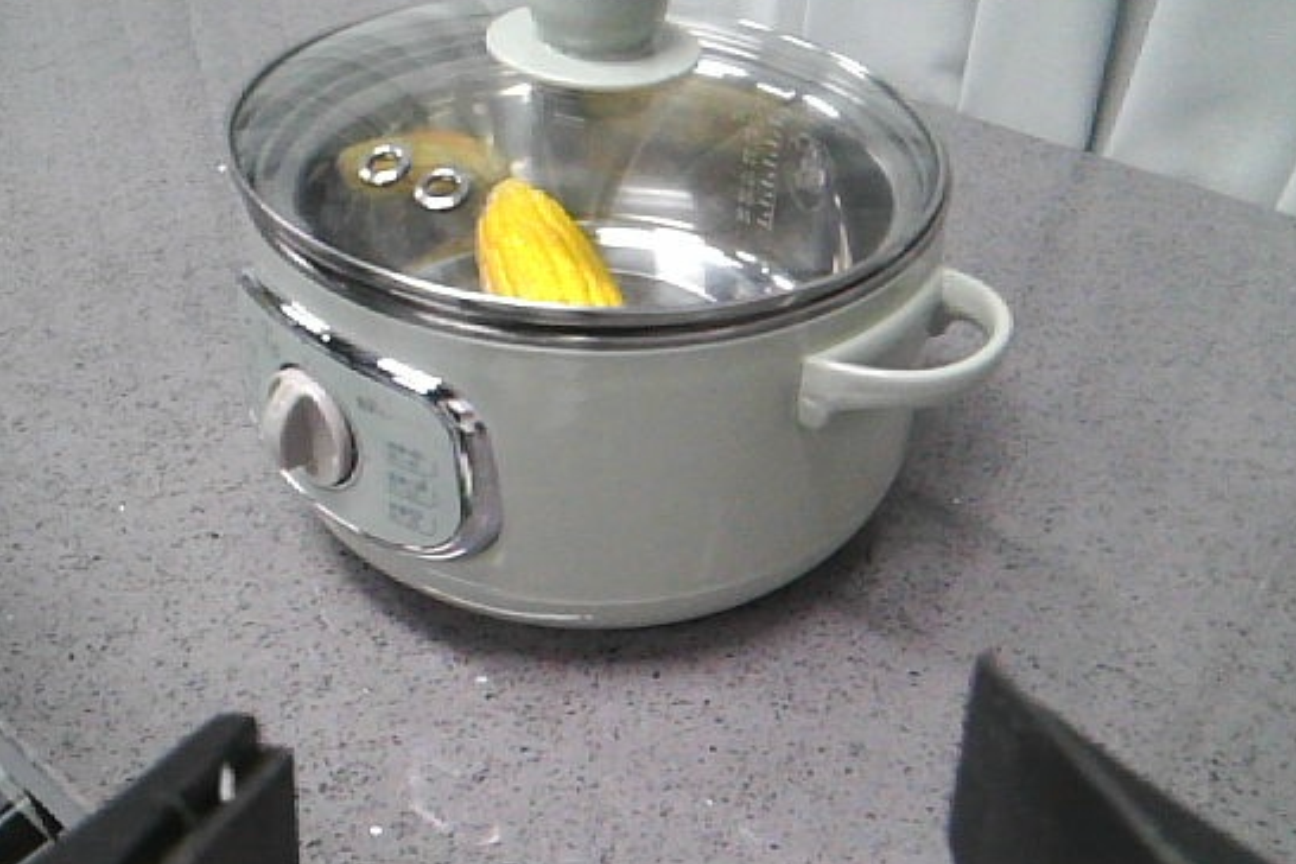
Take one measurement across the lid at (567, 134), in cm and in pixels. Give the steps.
Physical size ≈ 23.8 cm
Edges: (231, 147), (921, 121)
Size in pixels = √((921 − 231)² + (147 − 121)²) = 690 px
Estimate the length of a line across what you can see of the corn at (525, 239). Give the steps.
Physical size ≈ 4.8 cm
Edges: (477, 234), (595, 247)
Size in pixels = √((595 − 477)² + (247 − 234)²) = 119 px
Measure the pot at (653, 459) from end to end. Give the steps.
Physical size ≈ 24.4 cm
Edges: (262, 432), (938, 147)
Size in pixels = √((938 − 262)² + (432 − 147)²) = 734 px
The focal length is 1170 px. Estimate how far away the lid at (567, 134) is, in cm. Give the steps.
Distance from the camera = focal length × physical size ÷ size in pixels = 1170 × 23.8 ÷ 690 = 40.4 cm
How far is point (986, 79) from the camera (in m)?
0.723
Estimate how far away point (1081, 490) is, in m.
0.479
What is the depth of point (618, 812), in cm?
36.1
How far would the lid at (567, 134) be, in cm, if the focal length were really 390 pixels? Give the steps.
Distance from the camera = focal length × physical size ÷ size in pixels = 390 × 23.8 ÷ 690 = 13.5 cm
